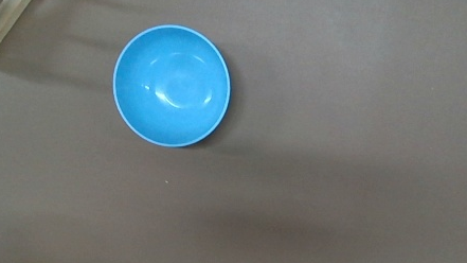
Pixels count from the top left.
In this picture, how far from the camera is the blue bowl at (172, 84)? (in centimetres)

49.6 centimetres

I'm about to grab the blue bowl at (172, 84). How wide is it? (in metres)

0.135 metres

